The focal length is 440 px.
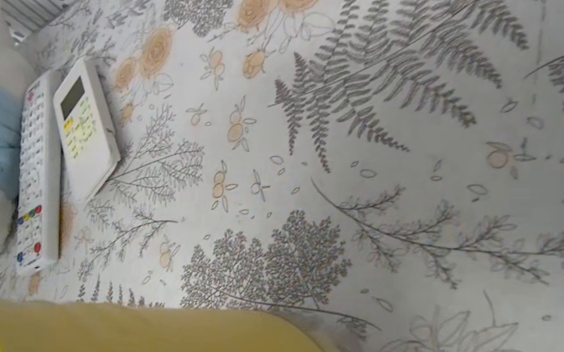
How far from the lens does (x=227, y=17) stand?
309 mm

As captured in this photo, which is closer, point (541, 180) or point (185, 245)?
point (541, 180)

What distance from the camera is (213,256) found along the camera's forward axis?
0.267m

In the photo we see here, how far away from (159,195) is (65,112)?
0.150m

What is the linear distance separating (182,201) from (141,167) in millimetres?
58

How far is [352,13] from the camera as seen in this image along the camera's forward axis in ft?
0.799

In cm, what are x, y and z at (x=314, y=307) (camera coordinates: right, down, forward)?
(1.6, 6.1, 21.8)

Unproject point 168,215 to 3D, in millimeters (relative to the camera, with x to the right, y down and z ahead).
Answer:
(-79, 25, 301)

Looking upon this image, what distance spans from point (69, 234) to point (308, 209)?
0.800ft

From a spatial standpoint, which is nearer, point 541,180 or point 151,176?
point 541,180

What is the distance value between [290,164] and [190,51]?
0.446ft

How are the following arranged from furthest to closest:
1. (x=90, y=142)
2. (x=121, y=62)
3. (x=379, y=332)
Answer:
(x=121, y=62), (x=90, y=142), (x=379, y=332)

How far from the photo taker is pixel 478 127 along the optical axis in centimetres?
19.0

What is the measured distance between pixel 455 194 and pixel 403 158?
0.029 metres

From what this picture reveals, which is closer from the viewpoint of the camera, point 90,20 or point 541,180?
point 541,180

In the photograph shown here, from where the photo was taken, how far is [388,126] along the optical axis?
8.47 inches

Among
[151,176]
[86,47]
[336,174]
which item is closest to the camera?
[336,174]

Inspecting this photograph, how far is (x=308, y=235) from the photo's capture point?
22.9cm

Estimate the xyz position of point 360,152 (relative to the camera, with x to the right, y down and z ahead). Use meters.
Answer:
(0.040, -0.011, 0.222)

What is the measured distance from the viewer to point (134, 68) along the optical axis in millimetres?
369

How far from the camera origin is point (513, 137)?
0.592 feet

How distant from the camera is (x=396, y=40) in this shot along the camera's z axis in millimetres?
224

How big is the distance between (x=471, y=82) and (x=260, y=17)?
0.486 feet
